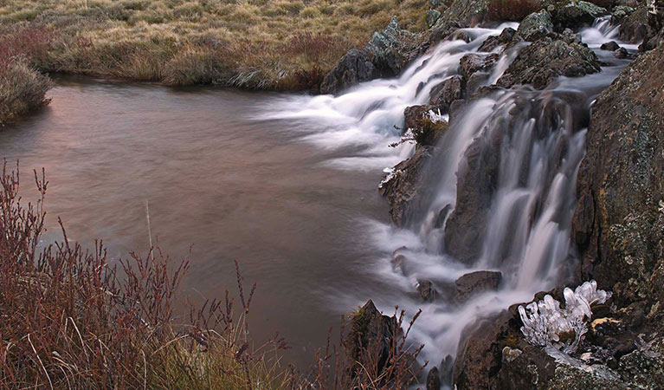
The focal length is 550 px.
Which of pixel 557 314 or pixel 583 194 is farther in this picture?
pixel 583 194

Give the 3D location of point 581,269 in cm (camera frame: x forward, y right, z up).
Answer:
(453, 206, -61)

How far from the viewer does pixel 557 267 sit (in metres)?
4.91

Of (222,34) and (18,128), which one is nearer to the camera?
(18,128)

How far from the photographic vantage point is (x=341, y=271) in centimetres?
577

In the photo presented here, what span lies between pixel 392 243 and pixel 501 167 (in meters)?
1.48

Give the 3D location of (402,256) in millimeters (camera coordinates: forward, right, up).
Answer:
(5906, 767, -659)

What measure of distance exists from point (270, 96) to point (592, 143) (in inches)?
378

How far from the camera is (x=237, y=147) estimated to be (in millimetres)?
9891

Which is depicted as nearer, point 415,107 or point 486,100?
point 486,100

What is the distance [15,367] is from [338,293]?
3.12 m

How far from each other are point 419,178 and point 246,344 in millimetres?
4582

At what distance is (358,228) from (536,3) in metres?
7.36

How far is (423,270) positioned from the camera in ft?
18.7

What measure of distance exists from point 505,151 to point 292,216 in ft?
8.93

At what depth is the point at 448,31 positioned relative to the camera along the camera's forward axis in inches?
480

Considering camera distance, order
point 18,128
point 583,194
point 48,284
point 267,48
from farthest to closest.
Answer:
point 267,48 > point 18,128 > point 583,194 > point 48,284

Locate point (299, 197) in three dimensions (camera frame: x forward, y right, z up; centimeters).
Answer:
(762, -46, -3)

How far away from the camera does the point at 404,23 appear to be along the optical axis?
17656mm

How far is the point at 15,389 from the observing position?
2666 millimetres

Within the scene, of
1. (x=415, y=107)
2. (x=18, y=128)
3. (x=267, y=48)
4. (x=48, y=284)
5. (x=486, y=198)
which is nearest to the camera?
(x=48, y=284)

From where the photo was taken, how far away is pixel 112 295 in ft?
10.6

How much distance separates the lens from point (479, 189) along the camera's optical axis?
19.7ft
